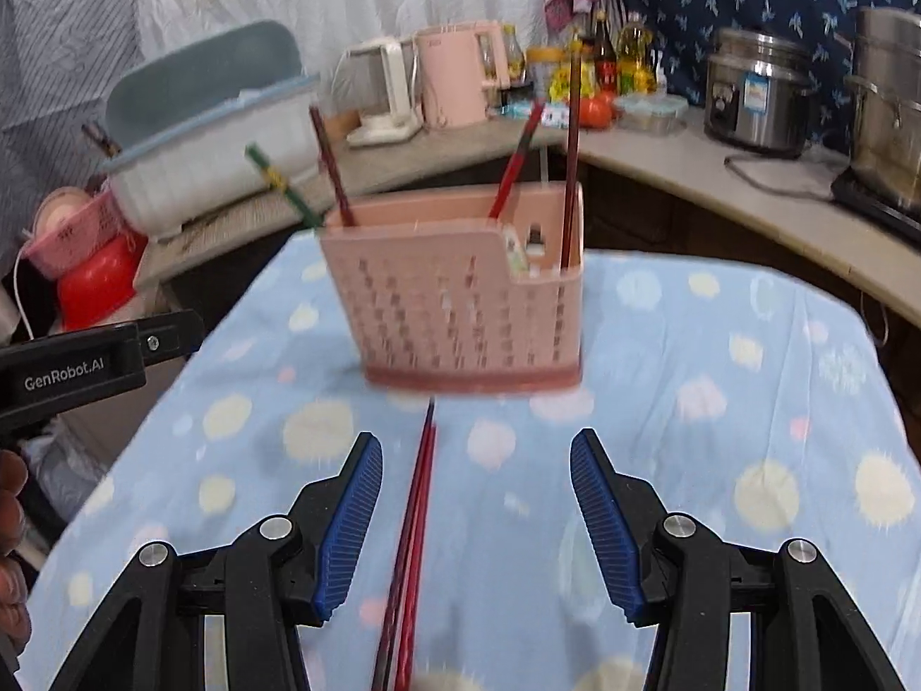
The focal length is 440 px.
### If you counted objects on each side of the photo's vertical midline, which side's count, left or right, would leave out the pale blue cloth at (733,387)?
Left

### Is the pale blue cloth at (733,387) closer to the left or right edge of the photo?
Right

